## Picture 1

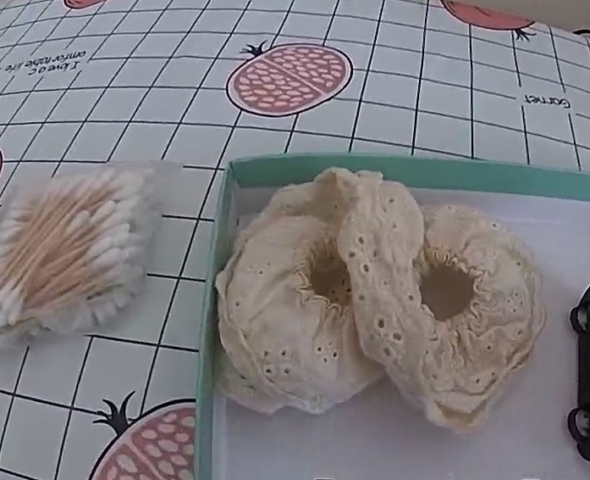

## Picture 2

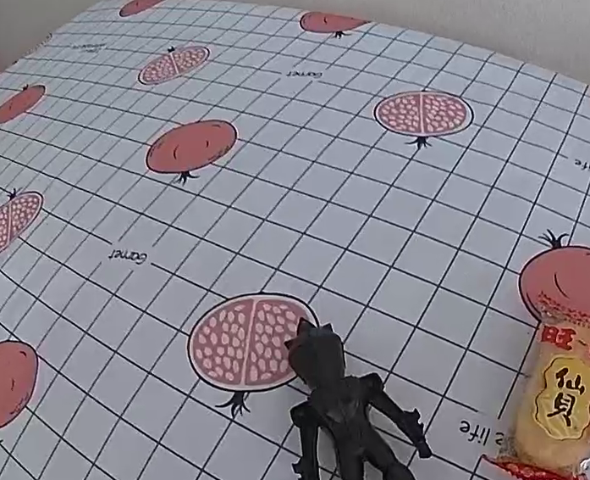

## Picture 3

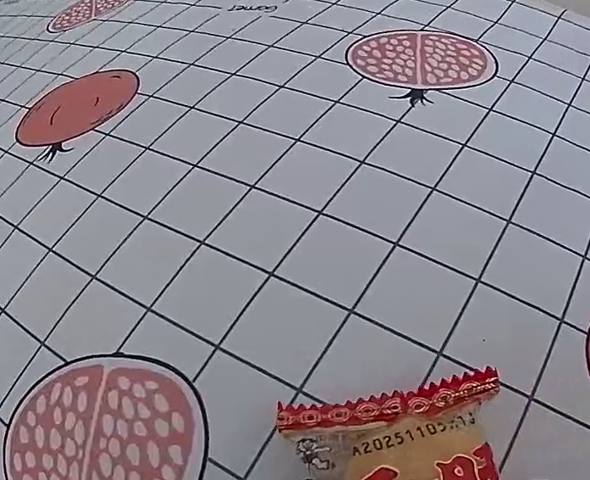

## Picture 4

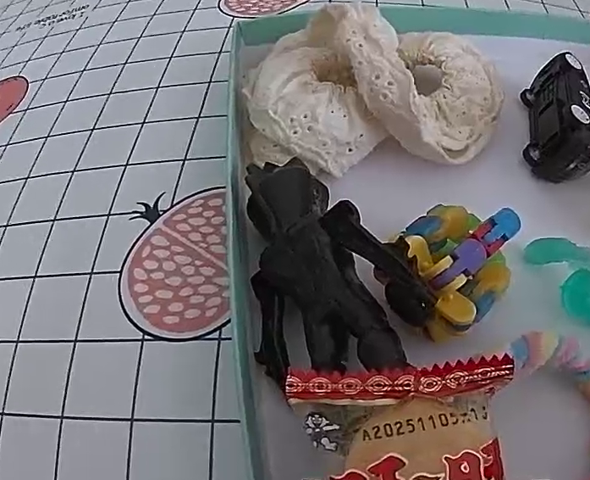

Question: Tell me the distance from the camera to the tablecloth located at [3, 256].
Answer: Approximately 0.211 metres

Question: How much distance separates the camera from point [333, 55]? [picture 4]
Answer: Approximately 0.216 metres

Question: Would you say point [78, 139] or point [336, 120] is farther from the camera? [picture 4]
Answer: Point [78, 139]

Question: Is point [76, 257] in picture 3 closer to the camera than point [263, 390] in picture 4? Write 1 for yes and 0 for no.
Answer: 0

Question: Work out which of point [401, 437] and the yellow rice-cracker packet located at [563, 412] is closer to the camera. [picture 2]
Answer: The yellow rice-cracker packet located at [563, 412]

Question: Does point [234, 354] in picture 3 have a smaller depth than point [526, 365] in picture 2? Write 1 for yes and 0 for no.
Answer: 1

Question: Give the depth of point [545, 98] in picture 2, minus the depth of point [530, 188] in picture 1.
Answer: 0.170 metres

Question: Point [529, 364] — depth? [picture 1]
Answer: Approximately 0.166 metres

